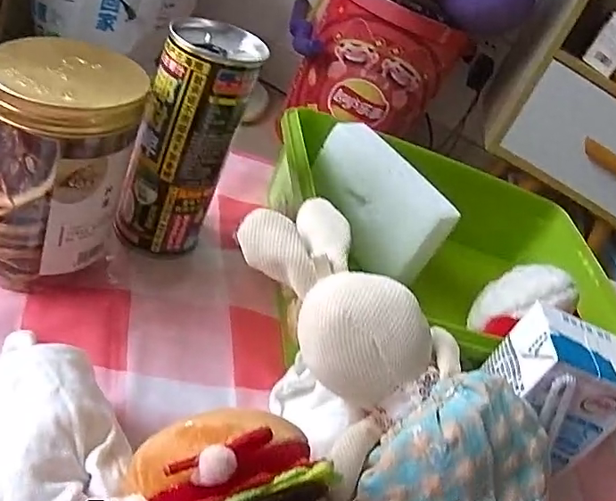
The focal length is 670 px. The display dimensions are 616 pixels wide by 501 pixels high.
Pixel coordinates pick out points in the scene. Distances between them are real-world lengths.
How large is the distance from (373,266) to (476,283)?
0.107 meters

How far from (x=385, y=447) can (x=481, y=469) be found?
39mm

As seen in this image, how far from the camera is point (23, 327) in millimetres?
299

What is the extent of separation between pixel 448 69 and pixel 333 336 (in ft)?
3.212

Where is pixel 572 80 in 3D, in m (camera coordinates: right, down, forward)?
(0.421, -0.285, 0.995)

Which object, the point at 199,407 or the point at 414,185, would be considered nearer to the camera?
the point at 199,407

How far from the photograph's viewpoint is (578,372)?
0.272m

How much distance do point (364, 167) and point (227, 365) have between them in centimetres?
16.9

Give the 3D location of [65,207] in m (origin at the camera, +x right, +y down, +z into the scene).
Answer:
(-0.112, -0.023, 0.296)

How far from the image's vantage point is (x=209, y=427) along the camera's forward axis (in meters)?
0.202

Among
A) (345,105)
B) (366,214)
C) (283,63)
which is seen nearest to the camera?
(366,214)

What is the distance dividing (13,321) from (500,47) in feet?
3.815

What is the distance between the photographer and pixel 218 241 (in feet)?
1.349

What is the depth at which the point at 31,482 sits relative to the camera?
0.671 ft

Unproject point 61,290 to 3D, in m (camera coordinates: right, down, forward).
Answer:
(-0.127, 0.018, 0.328)

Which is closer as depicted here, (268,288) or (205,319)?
(205,319)

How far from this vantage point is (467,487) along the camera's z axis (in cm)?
24.0

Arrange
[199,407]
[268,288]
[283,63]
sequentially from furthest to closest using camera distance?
1. [283,63]
2. [268,288]
3. [199,407]

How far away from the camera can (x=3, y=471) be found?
0.204 m

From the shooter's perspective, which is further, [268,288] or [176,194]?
[268,288]

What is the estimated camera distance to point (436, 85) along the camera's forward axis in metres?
1.146

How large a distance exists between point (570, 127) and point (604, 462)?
30.08 inches

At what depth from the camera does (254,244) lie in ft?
0.916
